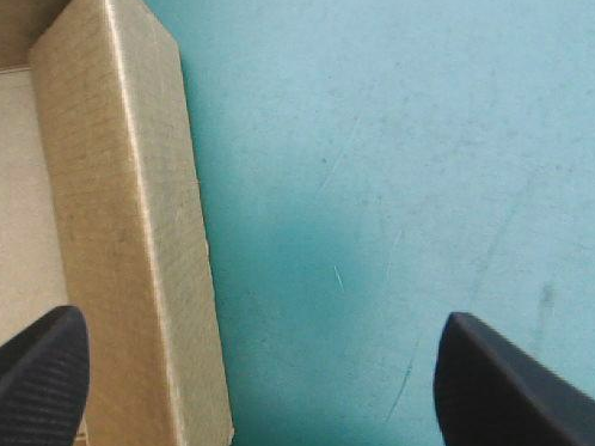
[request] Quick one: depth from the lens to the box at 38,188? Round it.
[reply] about 29 cm
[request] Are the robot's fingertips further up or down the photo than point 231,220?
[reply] down
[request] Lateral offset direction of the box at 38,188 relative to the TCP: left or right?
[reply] left
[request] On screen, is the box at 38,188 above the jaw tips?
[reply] yes
